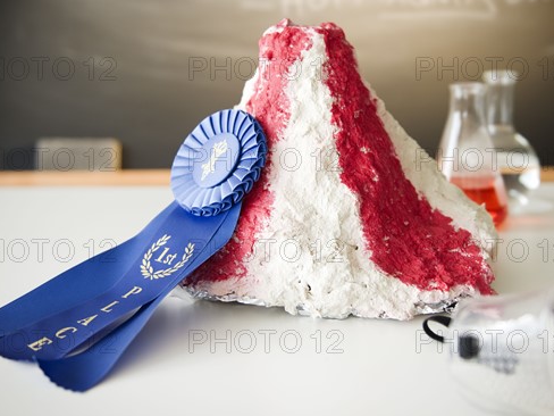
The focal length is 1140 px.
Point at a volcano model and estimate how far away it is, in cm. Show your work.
Location: (343, 198)
Opposite edges: (261, 39), (406, 318)
Apparent span = √((406 - 261)² + (318 - 39)²) = 314 px
Actual span ≈ 29.0 cm
Distance = focal length × actual span / apparent span = 1140 × 29.0 / 314 = 105.3 cm
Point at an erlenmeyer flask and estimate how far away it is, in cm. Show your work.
Location: (471, 150)
Opposite edges: (455, 83), (496, 225)
Apparent span = √((496 - 455)² + (225 - 83)²) = 148 px
Actual span ≈ 17.9 cm
Distance = focal length × actual span / apparent span = 1140 × 17.9 / 148 = 137.9 cm
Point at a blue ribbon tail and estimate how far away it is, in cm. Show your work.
Location: (126, 333)
Opposite edges: (60, 385), (240, 210)
Apparent span = √((240 - 60)² + (385 - 210)²) = 251 px
Actual span ≈ 20.4 cm
Distance = focal length × actual span / apparent span = 1140 × 20.4 / 251 = 92.7 cm
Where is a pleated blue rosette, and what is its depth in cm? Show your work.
Location: (218, 163)
Opposite edges: (186, 209), (251, 116)
Apparent span = √((251 - 186)² + (209 - 116)²) = 113 px
Actual span ≈ 10.6 cm
Distance = focal length × actual span / apparent span = 1140 × 10.6 / 113 = 106.9 cm
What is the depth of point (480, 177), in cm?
135.7
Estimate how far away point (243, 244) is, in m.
1.032
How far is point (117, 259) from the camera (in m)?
1.084
